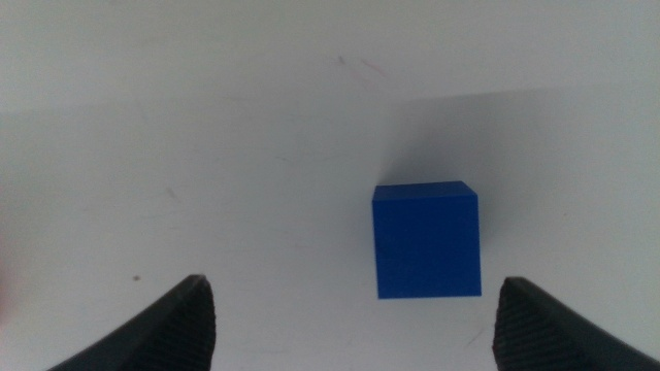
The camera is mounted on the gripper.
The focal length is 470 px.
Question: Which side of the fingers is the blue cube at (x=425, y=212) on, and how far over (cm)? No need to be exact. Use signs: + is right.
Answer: 4

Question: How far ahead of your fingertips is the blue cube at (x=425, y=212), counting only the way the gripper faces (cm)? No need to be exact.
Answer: 10

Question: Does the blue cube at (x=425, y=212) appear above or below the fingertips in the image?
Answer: above

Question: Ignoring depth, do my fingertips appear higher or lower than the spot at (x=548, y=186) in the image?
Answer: lower

